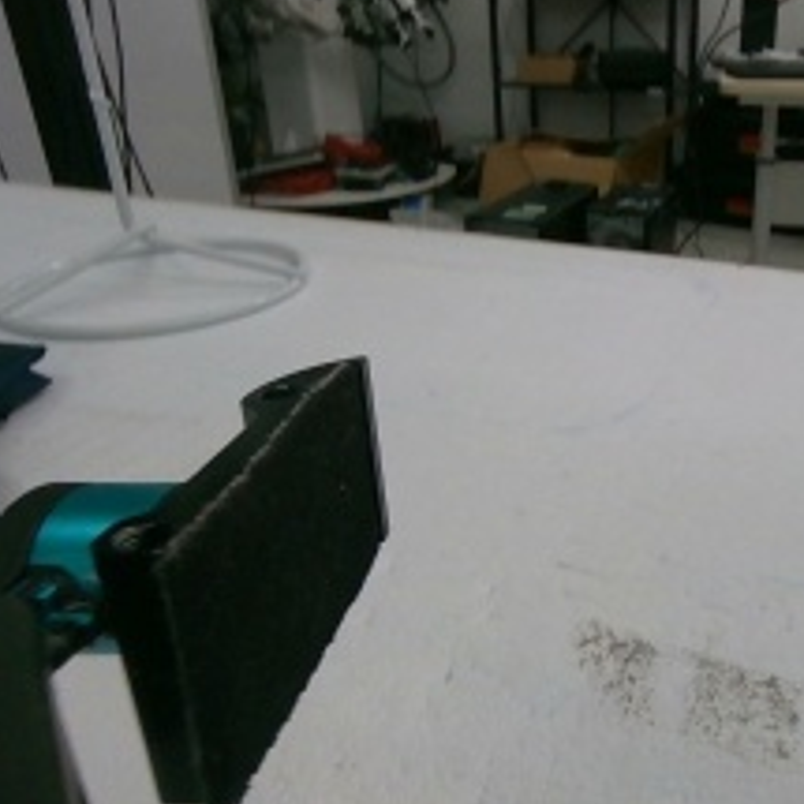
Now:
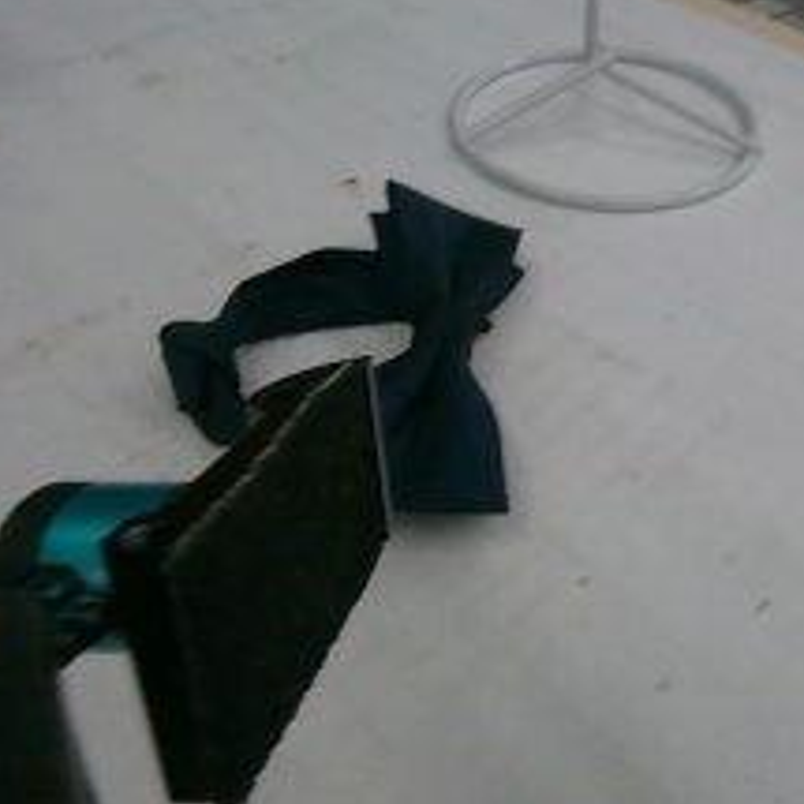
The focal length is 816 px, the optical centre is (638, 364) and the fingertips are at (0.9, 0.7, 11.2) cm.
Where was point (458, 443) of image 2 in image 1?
out of view
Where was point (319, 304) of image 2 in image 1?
out of view
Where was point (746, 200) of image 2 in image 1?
[291, 308]
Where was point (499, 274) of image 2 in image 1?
[7, 375]
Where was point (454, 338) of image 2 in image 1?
out of view
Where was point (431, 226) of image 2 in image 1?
out of view
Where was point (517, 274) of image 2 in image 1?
[40, 382]
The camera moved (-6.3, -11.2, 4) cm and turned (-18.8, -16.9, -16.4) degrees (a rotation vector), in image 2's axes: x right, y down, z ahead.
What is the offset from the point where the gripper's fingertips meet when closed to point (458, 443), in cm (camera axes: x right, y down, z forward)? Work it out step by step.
Same point in image 1: out of view, so can't triangulate
Depth ≈ 20.8 cm
Right of the camera = (x − centre x) × depth / focal length = (458 − 638) × 20.8 / 816 = -4.6 cm
Down from the camera = (y − centre y) × depth / focal length = (443 − 364) × 20.8 / 816 = 2.0 cm
Offset = (right, down, depth) − fingertips = (-4.6, 2.0, 20.8) − (0.9, 0.7, 11.2) = (-5.5, 1.3, 9.6) cm
Is that point where the fingertips would close? no
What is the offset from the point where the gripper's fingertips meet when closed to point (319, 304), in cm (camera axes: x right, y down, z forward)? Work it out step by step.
Same point in image 1: out of view, so can't triangulate
Depth ≈ 25.5 cm
Right of the camera = (x − centre x) × depth / focal length = (319 − 638) × 25.5 / 816 = -10.0 cm
Down from the camera = (y − centre y) × depth / focal length = (304 − 364) × 25.5 / 816 = -1.9 cm
Offset = (right, down, depth) − fingertips = (-10.0, -1.9, 25.5) − (0.9, 0.7, 11.2) = (-10.9, -2.6, 14.3) cm
Is that point where the fingertips would close? no
